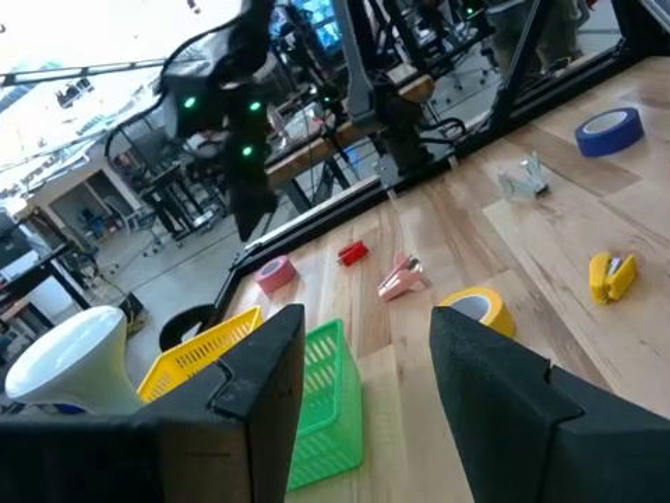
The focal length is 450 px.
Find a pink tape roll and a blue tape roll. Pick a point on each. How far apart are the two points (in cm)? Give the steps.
Pink tape roll: pixel (277, 273), depth ~ 69.5 cm
Blue tape roll: pixel (612, 132), depth ~ 48.6 cm
Gap in the image plane ~ 42.1 cm
Depth gap = 69.5 - 48.6 = 20.9 cm
Straight-line distance = sqrt(gap in the image plane**2 + depth gap**2) = sqrt(42.1**2 + 20.9**2) = 47.0 cm
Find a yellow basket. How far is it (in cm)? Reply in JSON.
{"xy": [196, 354], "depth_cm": 53.9}
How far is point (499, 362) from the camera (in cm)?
7.7
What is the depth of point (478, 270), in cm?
45.1
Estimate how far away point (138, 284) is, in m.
4.412
